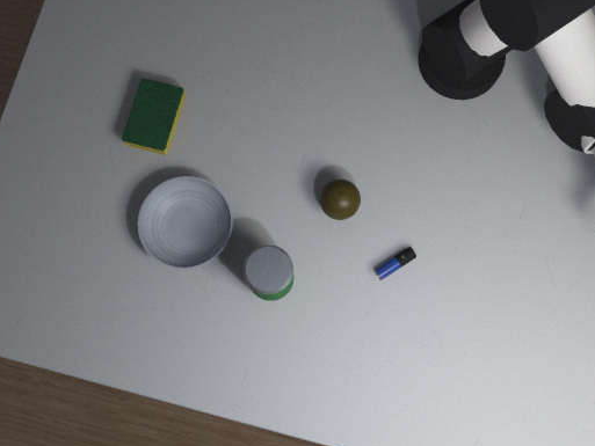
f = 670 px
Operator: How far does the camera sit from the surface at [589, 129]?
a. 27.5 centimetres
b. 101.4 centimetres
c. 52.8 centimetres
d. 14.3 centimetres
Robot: b
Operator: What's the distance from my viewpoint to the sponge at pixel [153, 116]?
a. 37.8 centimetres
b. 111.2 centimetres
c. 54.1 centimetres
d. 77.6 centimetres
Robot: b
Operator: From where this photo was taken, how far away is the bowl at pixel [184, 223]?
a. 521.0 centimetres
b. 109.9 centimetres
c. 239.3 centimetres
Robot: b
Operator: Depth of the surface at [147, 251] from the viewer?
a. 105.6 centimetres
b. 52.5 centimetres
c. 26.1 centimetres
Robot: a
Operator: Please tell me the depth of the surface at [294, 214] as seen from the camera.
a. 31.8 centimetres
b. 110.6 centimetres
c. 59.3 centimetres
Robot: b
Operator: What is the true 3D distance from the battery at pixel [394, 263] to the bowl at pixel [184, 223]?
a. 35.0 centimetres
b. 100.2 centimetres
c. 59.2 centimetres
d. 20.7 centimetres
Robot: a
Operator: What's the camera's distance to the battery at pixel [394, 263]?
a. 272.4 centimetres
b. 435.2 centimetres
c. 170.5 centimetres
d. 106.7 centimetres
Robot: d
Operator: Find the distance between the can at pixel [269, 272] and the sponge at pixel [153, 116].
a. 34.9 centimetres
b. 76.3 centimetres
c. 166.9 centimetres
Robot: a
